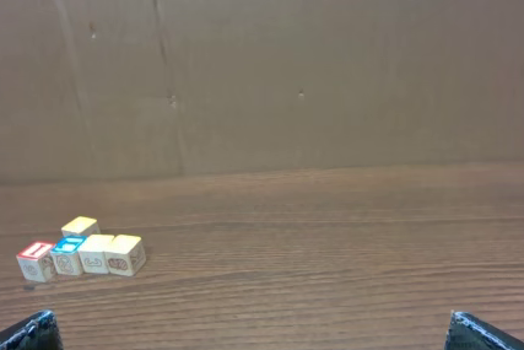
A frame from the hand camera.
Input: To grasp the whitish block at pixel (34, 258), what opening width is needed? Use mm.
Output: Roughly 34 mm.
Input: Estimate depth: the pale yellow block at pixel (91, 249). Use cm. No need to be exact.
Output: Somewhere near 42 cm.
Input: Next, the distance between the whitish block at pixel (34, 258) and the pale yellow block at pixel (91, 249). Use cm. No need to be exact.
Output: It comes to 6 cm.
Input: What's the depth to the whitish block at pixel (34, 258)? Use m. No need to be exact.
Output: Close to 0.41 m.
